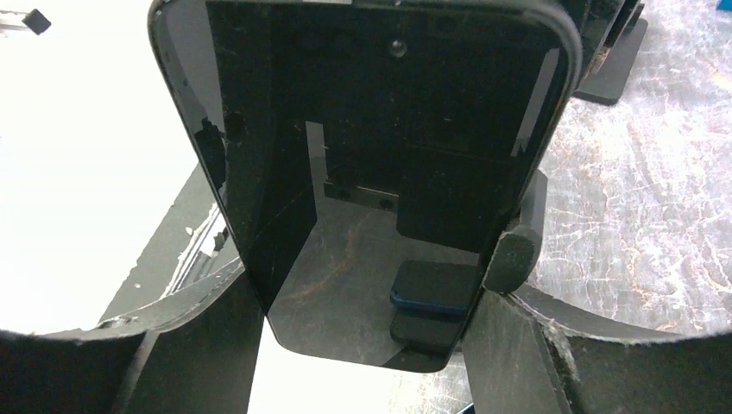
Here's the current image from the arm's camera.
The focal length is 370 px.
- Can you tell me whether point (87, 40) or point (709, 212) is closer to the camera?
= point (709, 212)
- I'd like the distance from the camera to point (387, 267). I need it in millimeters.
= 103
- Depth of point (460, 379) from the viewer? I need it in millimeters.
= 254
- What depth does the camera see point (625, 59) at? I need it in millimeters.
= 348
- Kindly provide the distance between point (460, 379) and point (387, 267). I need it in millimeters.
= 190
